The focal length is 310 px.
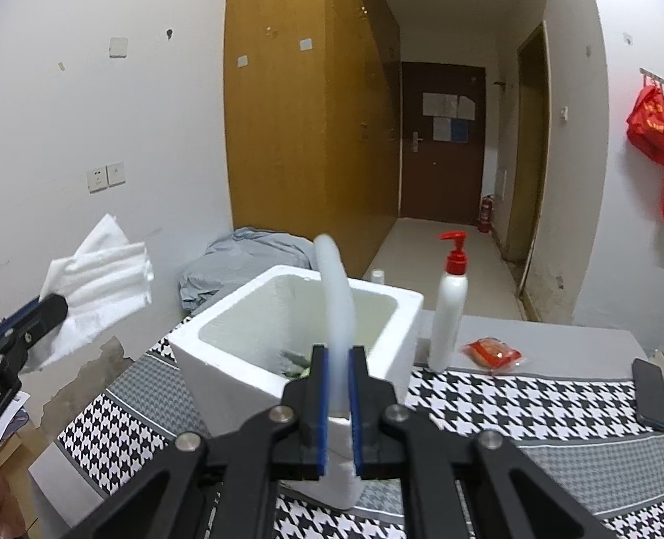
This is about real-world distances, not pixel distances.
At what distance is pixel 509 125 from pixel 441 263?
5.302 feet

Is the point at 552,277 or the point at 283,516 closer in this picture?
the point at 283,516

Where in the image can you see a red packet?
[494,353]

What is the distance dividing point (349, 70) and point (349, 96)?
16.2 cm

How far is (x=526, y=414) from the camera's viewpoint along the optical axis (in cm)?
30.9

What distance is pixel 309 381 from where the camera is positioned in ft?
0.305

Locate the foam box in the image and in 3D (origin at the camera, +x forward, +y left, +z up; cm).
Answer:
[237,370], at (20.0, 6.6, -7.1)

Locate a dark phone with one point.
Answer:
[651,392]

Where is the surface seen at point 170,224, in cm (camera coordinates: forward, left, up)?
(124.1, 73.3, 20.6)

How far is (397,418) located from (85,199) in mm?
1195

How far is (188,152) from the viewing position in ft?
4.123

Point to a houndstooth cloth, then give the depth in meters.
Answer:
[511, 405], 0.328 meters

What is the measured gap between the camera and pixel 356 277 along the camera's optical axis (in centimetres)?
217.1

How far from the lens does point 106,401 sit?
33.3 centimetres

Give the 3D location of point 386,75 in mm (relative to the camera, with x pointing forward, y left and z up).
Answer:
(2402, -497, 1815)

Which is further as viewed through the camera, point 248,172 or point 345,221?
point 345,221

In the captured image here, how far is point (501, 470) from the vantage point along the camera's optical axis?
0.051m

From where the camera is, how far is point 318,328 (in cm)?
35.1

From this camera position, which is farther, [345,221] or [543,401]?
[345,221]

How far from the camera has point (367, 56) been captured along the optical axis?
1778 millimetres

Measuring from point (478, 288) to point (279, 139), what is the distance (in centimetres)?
175.4

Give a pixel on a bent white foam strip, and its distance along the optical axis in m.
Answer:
(334,295), 0.150 m
